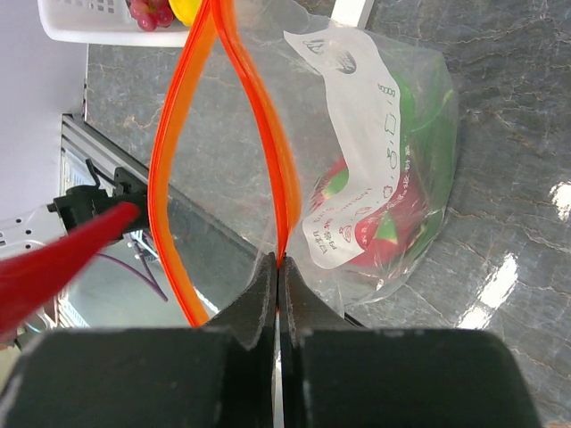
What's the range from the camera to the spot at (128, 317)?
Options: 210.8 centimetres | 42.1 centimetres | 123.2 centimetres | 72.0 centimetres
72.0 centimetres
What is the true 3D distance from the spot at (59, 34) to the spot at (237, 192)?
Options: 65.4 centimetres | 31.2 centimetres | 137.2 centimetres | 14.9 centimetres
31.2 centimetres
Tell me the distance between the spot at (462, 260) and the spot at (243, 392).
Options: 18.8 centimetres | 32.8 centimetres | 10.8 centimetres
32.8 centimetres
